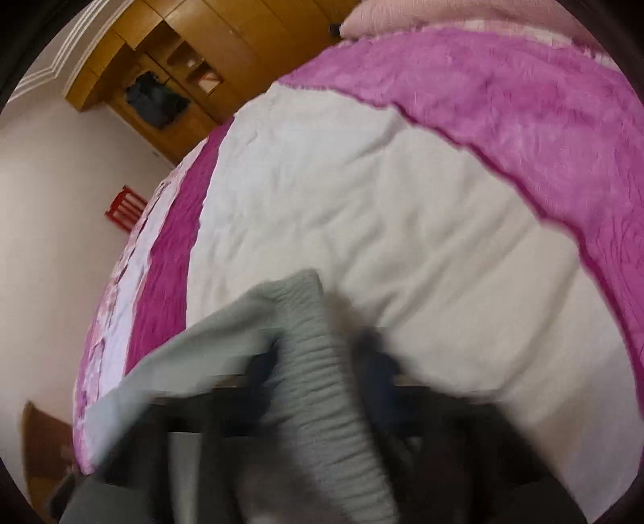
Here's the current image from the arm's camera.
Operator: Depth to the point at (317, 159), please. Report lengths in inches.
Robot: About 8.7in
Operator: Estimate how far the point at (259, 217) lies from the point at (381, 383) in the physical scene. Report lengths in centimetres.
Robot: About 18.4cm
